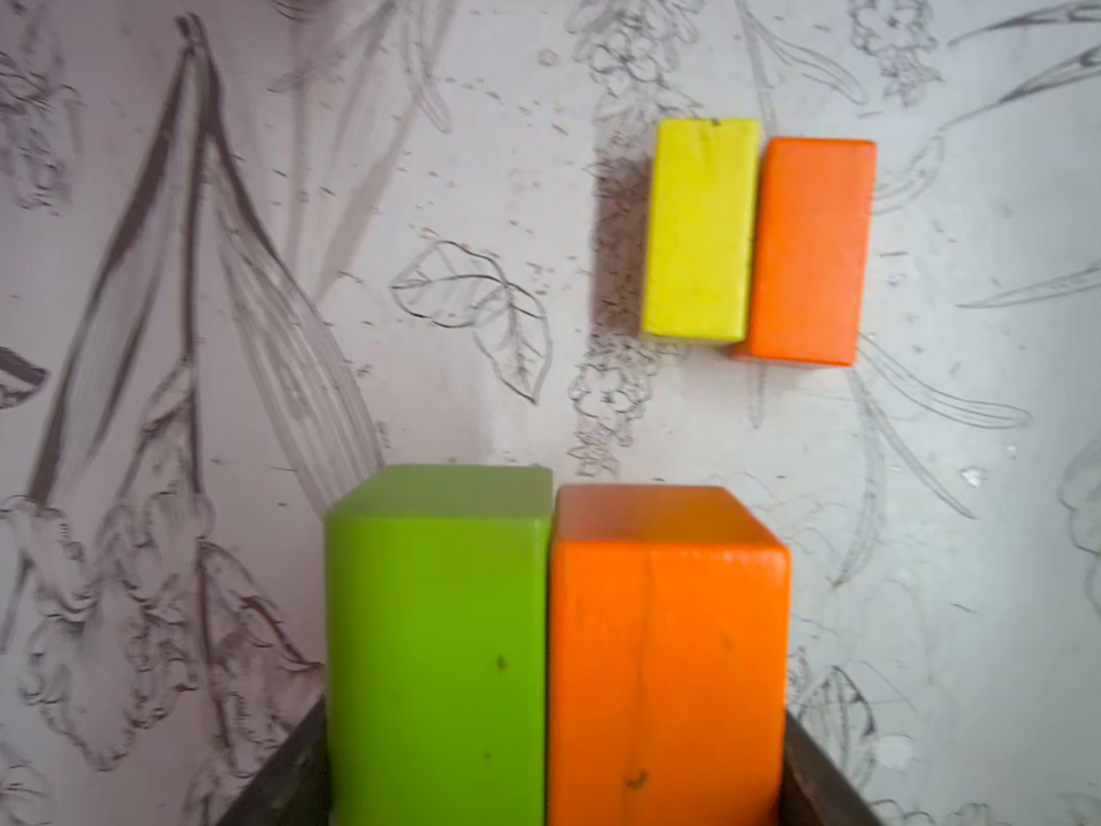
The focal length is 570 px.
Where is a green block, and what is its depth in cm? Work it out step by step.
Position in the image: (439, 536)
Edge pixels: (329, 692), (544, 692)
Size in the image = 544 - 329 = 215 px
Actual size ≈ 2.9 cm
Depth = focal length · actual size / size in the image = 570 · 2.9 / 215 = 7.7 cm
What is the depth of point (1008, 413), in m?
0.184
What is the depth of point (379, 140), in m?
0.212
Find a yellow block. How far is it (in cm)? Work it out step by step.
Position in the image: (707, 165)
Edge pixels: (649, 224), (753, 232)
Size in the image = √((753 - 649)² + (232 - 224)²) = 104 px
Actual size ≈ 3.0 cm
Depth = focal length · actual size / size in the image = 570 · 3.0 / 104 = 16.4 cm
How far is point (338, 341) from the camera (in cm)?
21.5
